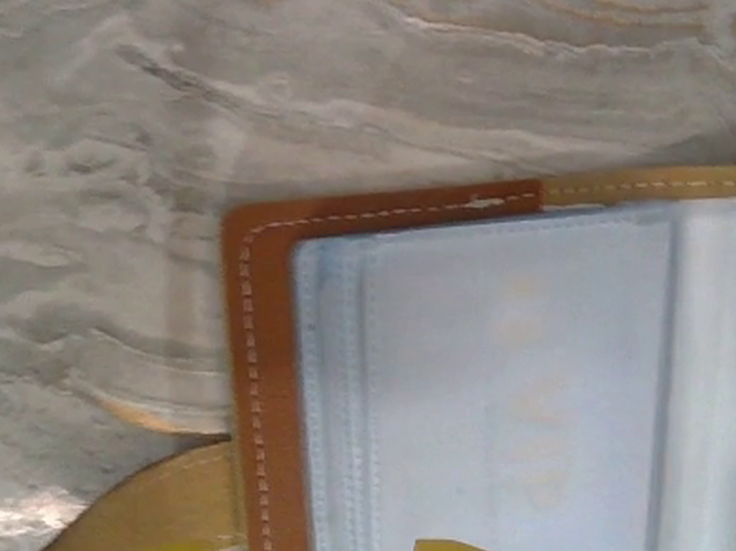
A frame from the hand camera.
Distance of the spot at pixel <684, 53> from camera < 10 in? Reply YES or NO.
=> YES
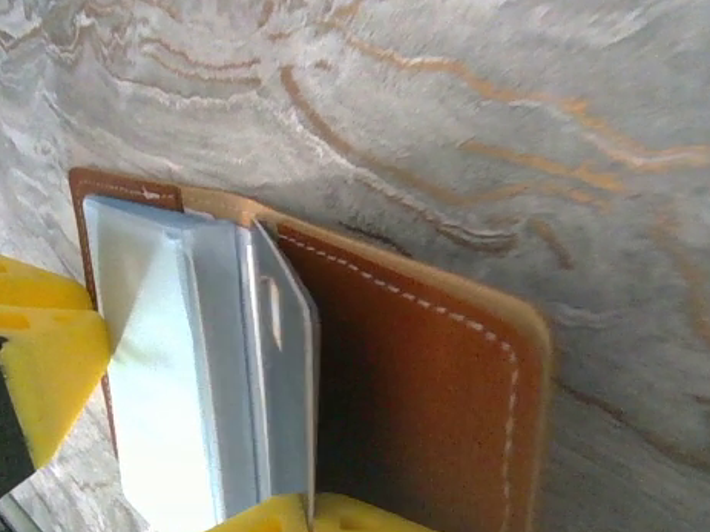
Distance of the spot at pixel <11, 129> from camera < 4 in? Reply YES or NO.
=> NO
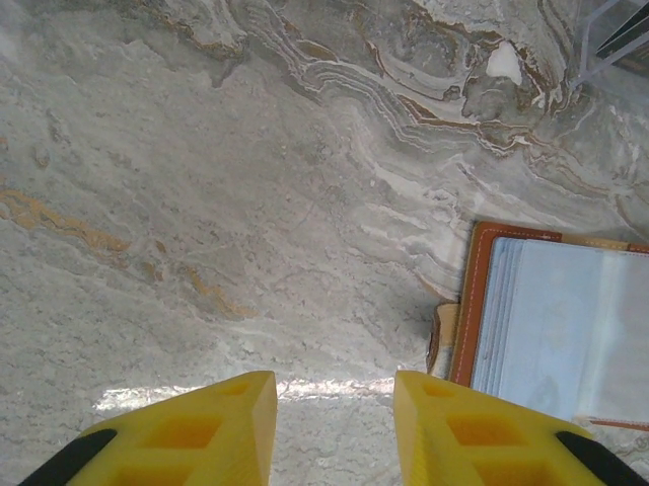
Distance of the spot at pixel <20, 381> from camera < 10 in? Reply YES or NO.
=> YES
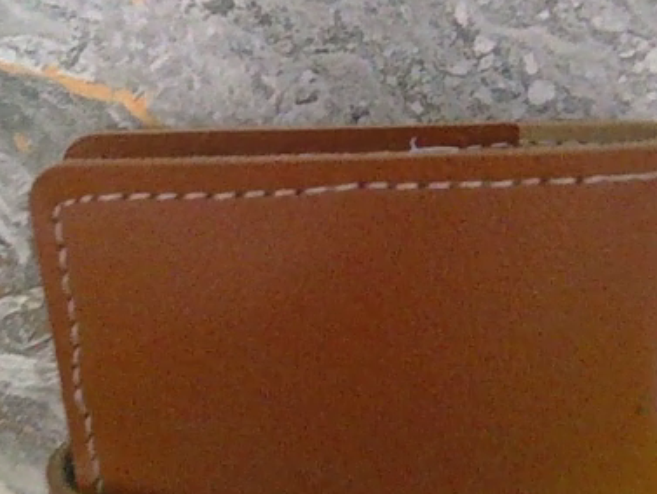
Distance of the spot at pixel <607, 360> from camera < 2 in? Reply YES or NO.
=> NO
